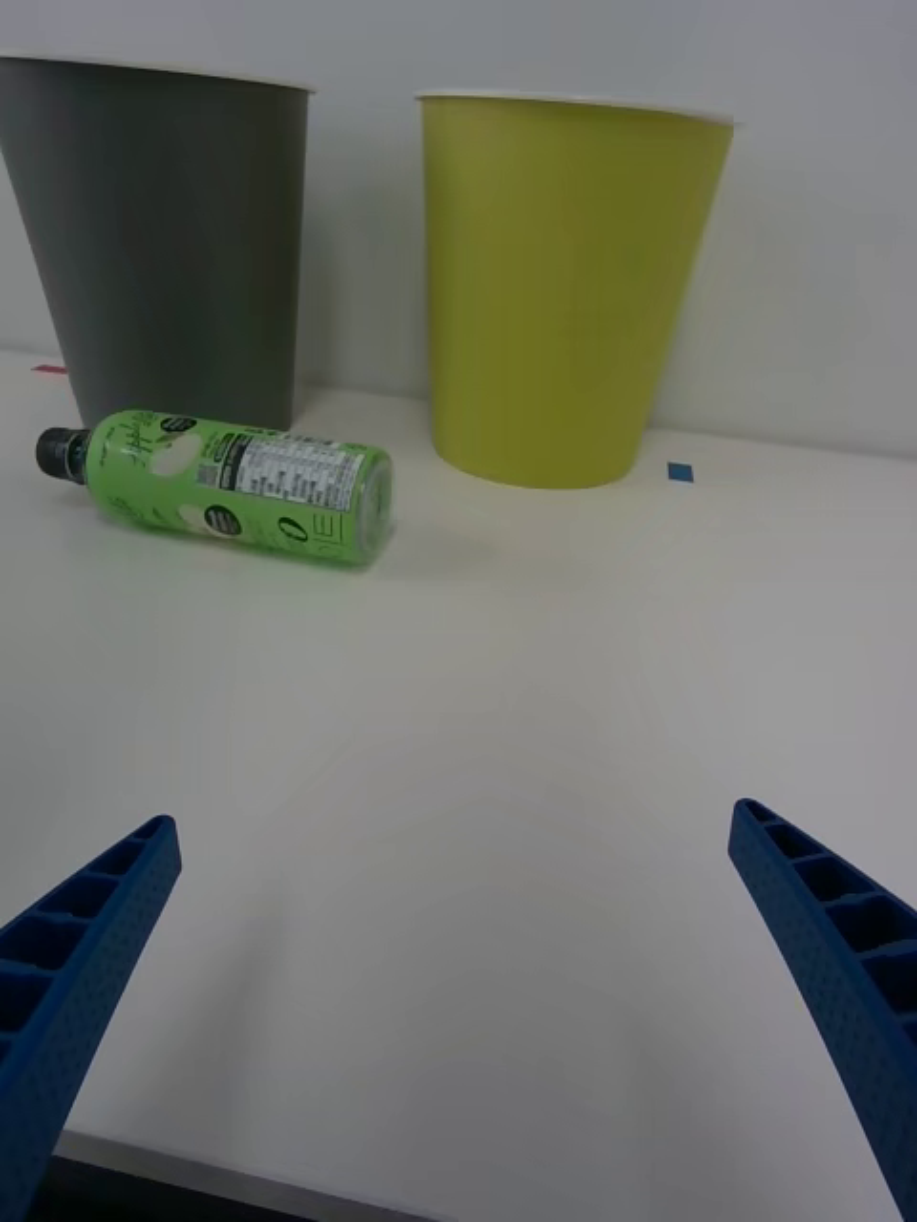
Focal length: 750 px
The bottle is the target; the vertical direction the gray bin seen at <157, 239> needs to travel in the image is down.
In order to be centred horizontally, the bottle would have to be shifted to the right.
